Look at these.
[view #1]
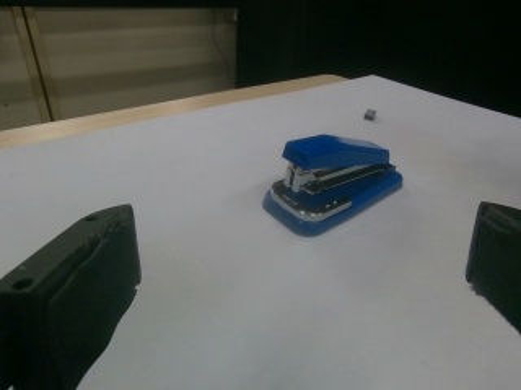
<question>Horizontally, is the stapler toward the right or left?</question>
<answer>right</answer>
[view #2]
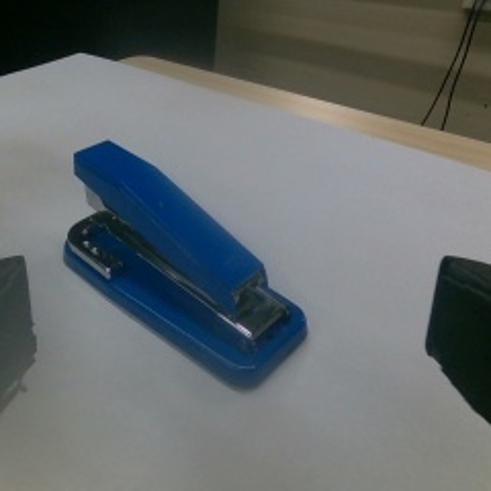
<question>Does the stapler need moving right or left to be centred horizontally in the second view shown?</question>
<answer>right</answer>
